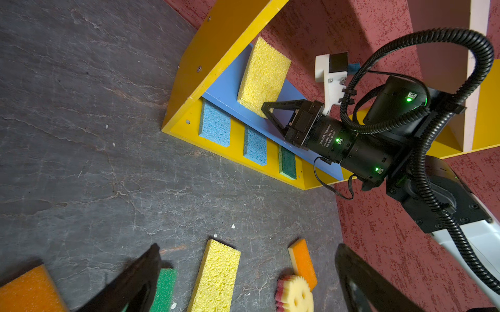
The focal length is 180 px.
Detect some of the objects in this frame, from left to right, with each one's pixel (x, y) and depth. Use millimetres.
- yellow shelf: [187, 129], 365 mm
- blue sponge: [215, 124], 405 mm
- yellow shelf: [230, 25], 219 mm
- blue sponge: [255, 148], 476 mm
- green sponge: [287, 163], 562 mm
- orange sponge: [302, 266], 478 mm

